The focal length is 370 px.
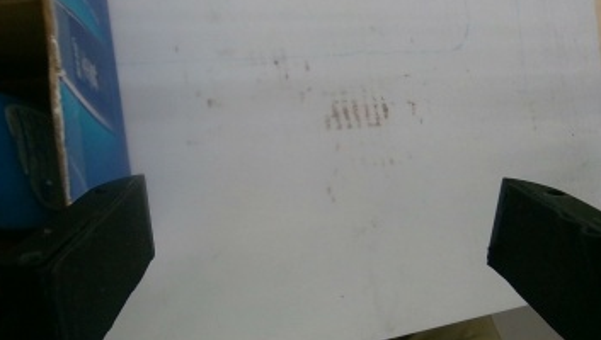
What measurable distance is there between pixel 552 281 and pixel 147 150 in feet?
1.030

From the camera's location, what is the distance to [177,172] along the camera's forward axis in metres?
0.333

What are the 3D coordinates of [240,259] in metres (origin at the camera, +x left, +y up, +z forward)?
(0.057, -0.084, 0.348)

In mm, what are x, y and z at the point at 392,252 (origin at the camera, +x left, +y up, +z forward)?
(-96, -87, 394)

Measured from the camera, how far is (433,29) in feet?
1.354

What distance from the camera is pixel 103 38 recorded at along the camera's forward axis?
27.6 cm

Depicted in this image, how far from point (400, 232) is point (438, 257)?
5.4cm

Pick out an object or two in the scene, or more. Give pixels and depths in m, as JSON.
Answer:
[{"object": "box", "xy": [84, 89], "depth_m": 0.201}]

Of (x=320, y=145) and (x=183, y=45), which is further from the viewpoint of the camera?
(x=320, y=145)

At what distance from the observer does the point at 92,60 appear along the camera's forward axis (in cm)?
23.1

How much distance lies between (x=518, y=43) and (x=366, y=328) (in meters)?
0.372

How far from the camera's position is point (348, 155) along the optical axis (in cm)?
38.1

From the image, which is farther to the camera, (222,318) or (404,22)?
(404,22)

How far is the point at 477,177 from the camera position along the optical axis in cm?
42.6

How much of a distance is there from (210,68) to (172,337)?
0.818 feet

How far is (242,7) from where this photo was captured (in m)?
0.353

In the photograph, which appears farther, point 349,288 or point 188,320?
point 349,288

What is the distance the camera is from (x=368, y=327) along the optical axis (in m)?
0.386
